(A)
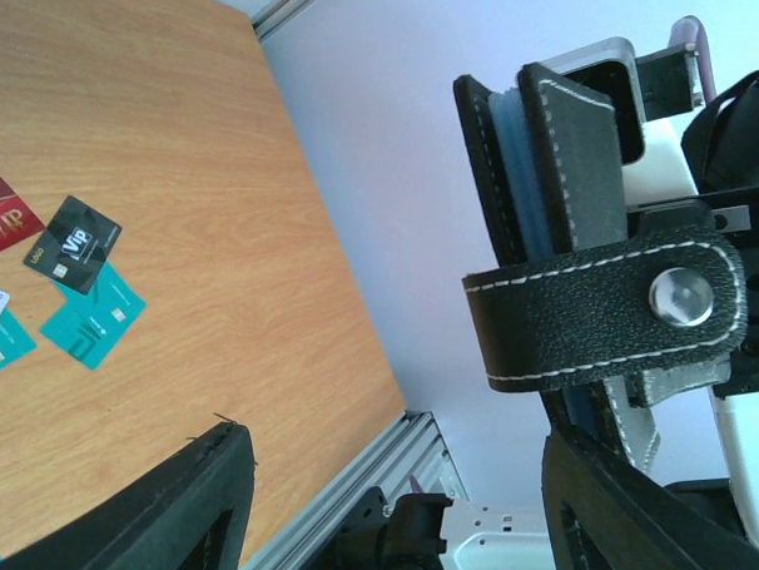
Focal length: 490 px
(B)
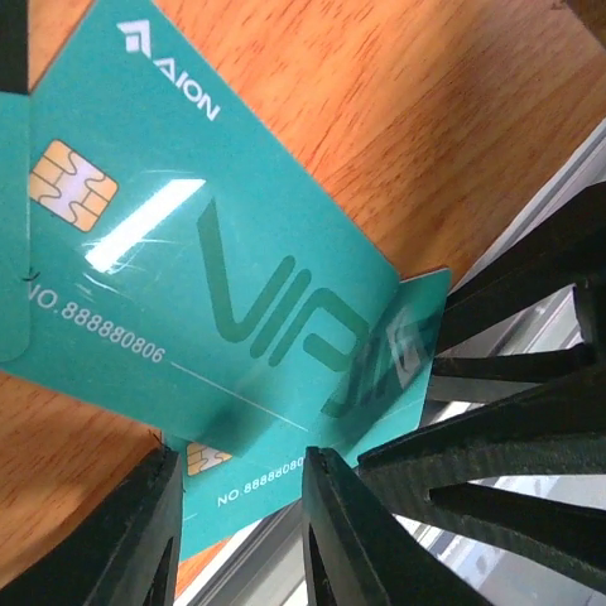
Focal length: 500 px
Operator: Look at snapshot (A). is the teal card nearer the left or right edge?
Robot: left
